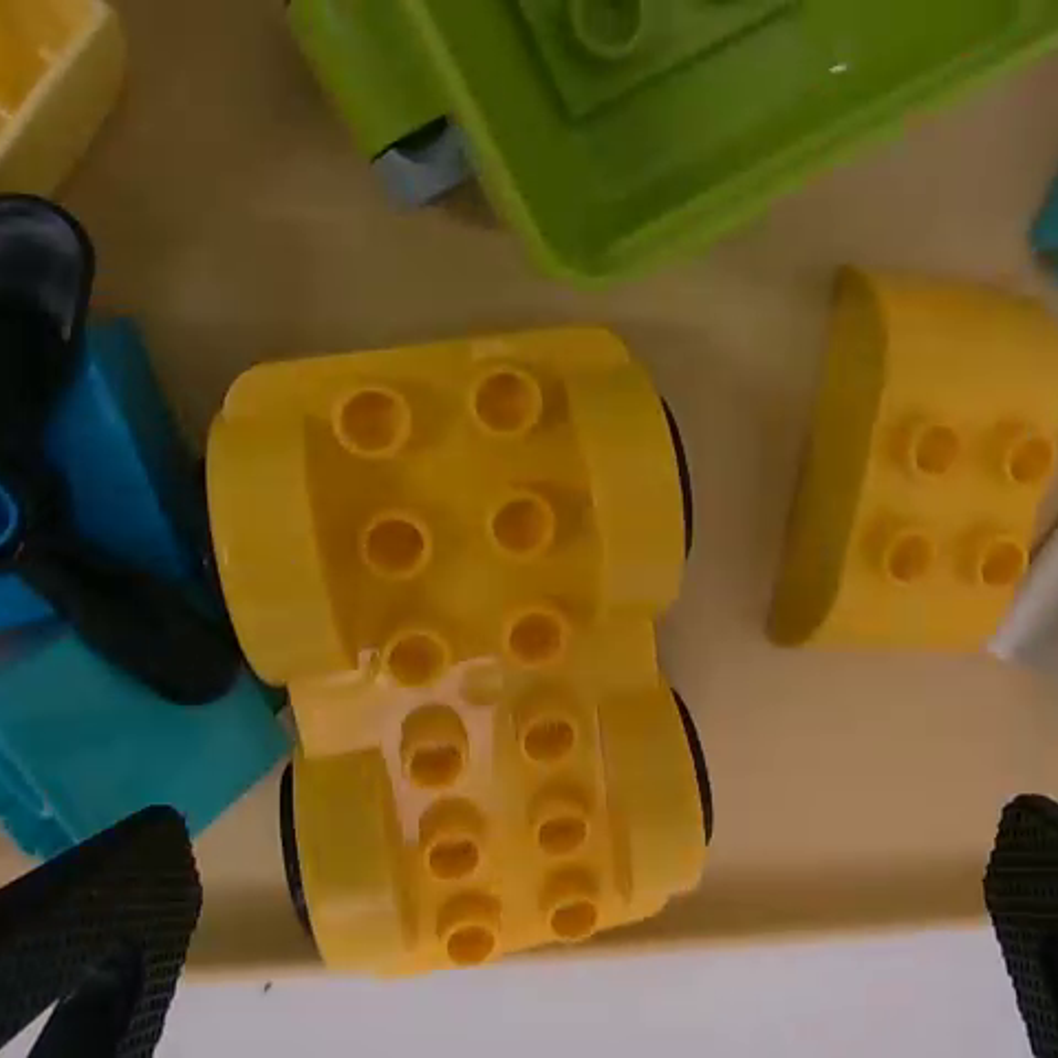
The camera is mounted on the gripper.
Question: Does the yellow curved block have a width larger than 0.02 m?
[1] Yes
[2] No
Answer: [1]

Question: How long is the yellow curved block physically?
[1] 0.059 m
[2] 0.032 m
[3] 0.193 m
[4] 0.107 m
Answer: [1]

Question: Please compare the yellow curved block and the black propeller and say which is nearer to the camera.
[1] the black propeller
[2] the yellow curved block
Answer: [1]

